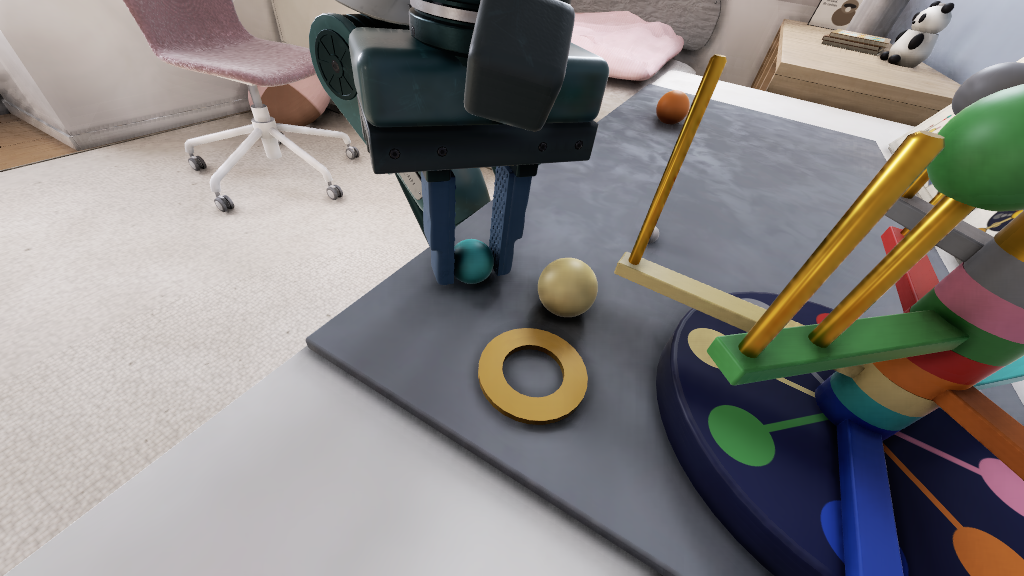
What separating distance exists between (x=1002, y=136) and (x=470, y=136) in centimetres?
15.5

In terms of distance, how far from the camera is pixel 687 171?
0.443 meters

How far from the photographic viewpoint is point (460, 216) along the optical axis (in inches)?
22.59

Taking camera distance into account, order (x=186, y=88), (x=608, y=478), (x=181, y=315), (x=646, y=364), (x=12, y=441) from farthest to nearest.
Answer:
(x=186, y=88) > (x=181, y=315) > (x=12, y=441) > (x=646, y=364) > (x=608, y=478)

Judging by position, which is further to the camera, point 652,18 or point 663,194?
point 652,18

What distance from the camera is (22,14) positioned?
1336 millimetres

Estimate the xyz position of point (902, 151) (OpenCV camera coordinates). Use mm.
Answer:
(77, -27, 75)

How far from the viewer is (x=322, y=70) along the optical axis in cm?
54.9

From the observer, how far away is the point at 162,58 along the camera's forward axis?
3.973 ft

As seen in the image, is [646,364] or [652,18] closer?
[646,364]

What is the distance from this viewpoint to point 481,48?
0.088m

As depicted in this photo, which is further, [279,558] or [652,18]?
[652,18]

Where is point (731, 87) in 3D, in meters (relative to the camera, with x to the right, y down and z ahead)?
(0.483, -0.441, 0.837)

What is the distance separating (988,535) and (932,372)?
0.235 ft

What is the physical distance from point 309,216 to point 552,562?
1.532 m

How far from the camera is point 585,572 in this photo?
154mm

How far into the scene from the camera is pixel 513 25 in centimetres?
9.0

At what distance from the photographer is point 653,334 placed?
24.3cm

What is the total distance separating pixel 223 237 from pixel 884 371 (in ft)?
5.255

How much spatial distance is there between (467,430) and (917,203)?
0.217 meters

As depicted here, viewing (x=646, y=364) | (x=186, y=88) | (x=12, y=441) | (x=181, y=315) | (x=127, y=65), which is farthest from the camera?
(x=186, y=88)

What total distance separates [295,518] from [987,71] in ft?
1.003

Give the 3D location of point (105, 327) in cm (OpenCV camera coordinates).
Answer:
(-103.9, 10.1, 97.2)
